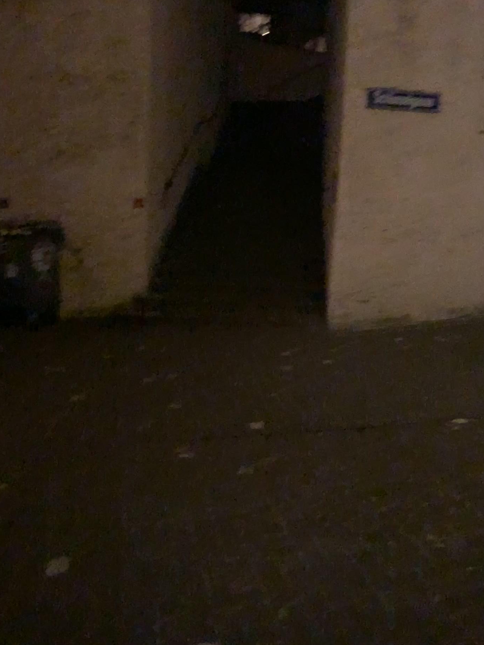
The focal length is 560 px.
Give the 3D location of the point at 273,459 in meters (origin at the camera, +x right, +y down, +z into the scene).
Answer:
(0.20, 0.86, 3.55)

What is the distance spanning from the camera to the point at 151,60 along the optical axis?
229cm

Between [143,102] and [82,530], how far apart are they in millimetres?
1954

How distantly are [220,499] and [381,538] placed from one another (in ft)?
2.86

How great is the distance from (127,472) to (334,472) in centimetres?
123

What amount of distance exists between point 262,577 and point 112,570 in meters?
0.63

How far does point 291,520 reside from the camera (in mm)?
2782

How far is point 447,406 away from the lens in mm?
4407

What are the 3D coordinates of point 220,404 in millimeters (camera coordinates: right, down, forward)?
(-178, 668, 4618)

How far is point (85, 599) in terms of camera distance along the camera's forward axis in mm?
2167

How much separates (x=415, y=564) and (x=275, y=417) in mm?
2017

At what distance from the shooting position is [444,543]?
2.56m

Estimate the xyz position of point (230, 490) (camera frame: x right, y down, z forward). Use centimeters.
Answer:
(-6, 93, 311)

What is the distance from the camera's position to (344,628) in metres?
2.01

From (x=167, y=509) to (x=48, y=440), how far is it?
1365mm

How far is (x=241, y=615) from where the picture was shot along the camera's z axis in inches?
81.3

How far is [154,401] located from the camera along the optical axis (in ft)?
15.3

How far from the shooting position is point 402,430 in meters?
3.98
